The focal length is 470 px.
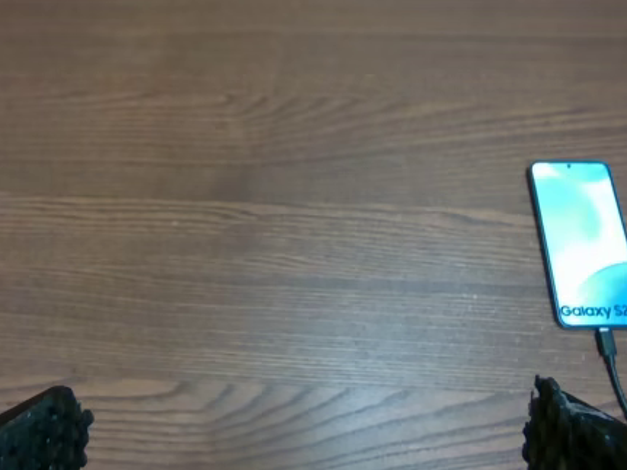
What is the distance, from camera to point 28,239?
0.422 metres

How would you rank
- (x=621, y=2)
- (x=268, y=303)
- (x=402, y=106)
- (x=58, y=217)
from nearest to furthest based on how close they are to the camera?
(x=268, y=303)
(x=58, y=217)
(x=402, y=106)
(x=621, y=2)

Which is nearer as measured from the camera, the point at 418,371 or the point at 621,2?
the point at 418,371

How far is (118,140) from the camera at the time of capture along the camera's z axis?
0.464 metres

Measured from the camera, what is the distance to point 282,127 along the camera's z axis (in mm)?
471

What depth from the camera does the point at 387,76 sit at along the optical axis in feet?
1.635

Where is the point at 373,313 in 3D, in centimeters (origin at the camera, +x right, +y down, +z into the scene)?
(5.0, 6.7, 40.0)

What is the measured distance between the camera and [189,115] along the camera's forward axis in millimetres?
477

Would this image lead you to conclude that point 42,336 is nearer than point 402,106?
Yes

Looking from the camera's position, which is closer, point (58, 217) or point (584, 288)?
point (584, 288)

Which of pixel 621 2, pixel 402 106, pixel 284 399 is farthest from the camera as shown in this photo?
pixel 621 2

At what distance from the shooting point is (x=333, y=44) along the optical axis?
515 millimetres

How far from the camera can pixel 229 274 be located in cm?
41.2

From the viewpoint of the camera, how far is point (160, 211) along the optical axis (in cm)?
43.5

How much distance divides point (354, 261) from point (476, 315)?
4.45 inches

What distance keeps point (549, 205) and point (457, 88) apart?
15.4cm

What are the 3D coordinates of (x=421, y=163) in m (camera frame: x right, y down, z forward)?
(0.103, -0.068, 0.457)

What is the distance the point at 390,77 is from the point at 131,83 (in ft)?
0.886

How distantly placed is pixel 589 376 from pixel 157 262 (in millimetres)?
375

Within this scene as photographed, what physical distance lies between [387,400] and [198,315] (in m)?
0.170

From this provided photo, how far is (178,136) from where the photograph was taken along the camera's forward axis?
466 millimetres

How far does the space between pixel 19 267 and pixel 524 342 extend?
44.0 cm

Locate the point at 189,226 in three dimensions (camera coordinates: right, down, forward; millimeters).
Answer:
(-112, -8, 429)
